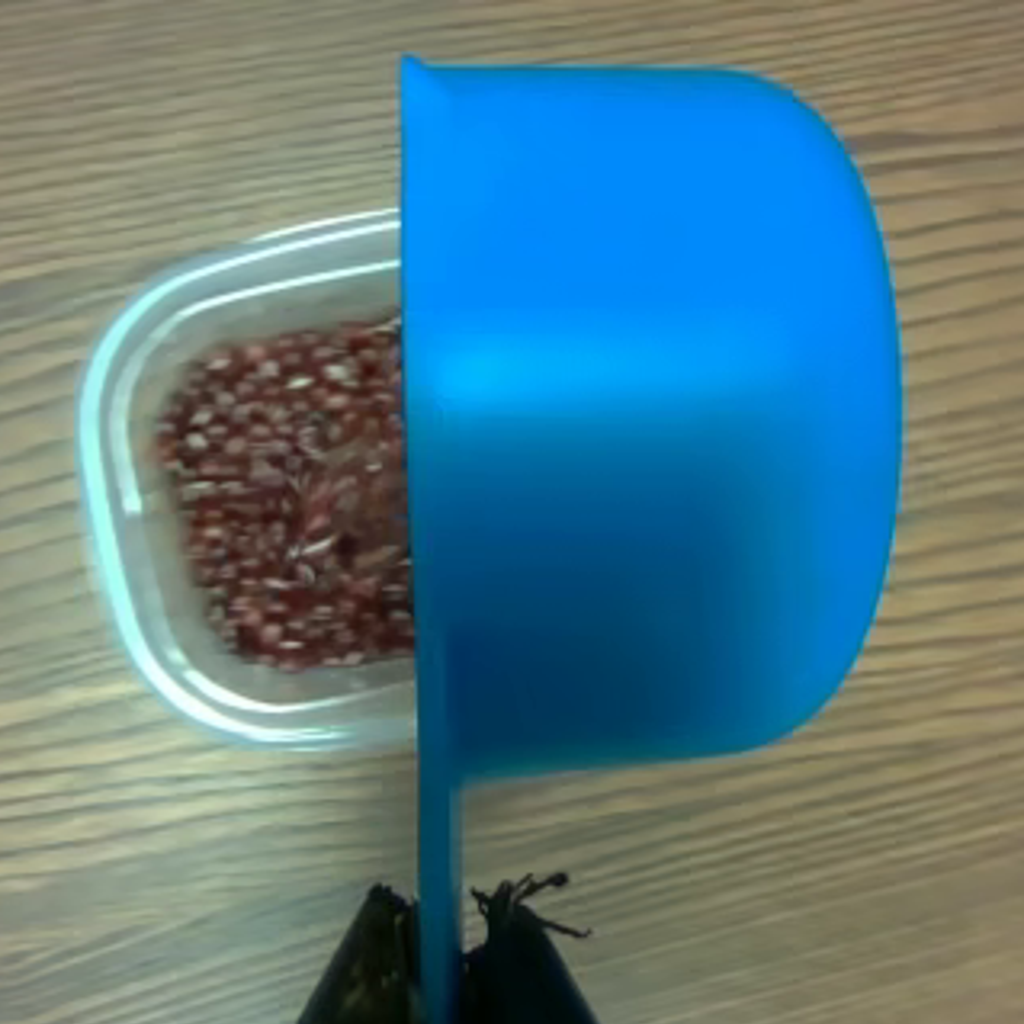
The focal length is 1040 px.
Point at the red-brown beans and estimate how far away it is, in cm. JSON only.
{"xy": [274, 512], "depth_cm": 25.9}
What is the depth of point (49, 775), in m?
0.301
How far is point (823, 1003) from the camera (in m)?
0.323
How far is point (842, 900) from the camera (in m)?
0.323
